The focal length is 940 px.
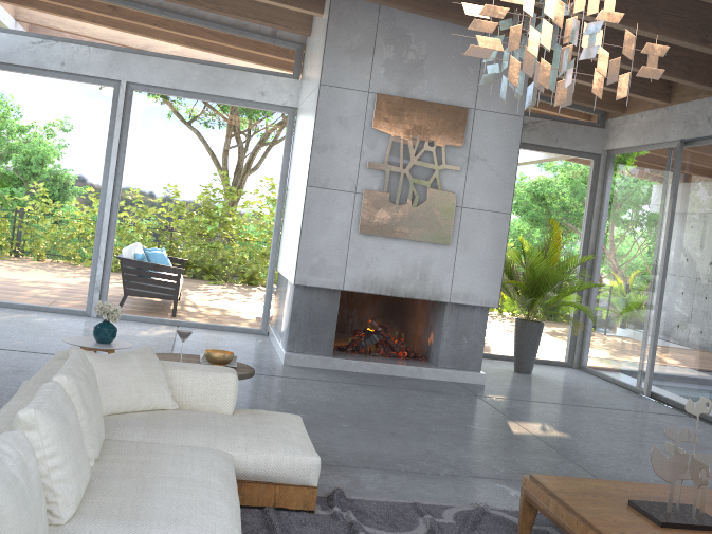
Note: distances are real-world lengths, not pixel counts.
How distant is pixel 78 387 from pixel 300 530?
1.21 metres

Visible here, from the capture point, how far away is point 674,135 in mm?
9790

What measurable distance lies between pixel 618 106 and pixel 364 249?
401 centimetres

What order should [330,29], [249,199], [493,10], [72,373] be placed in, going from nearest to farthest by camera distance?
[493,10], [72,373], [330,29], [249,199]

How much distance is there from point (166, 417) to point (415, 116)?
16.4ft

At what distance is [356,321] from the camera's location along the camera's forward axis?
11161 mm

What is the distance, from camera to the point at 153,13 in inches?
418

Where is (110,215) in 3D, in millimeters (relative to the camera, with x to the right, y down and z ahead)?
(-2765, -587, 10663)

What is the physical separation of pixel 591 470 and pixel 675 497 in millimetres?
1941

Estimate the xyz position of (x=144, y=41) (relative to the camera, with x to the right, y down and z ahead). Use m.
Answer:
(-2.39, -2.55, 10.64)

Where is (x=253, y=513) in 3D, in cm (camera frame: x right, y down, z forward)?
(-47, 113, 435)

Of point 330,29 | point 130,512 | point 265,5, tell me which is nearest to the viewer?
point 130,512

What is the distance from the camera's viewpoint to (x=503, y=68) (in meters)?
3.86

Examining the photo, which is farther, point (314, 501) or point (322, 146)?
point (322, 146)

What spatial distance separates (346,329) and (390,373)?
6.87ft

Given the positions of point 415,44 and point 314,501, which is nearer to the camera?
point 314,501

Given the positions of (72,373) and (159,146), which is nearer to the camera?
(72,373)

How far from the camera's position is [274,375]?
827 cm

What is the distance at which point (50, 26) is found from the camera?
34.4ft

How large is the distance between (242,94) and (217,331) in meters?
2.73

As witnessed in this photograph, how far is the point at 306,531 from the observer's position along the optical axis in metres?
4.20

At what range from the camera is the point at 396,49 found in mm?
8939

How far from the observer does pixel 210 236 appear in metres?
10.9
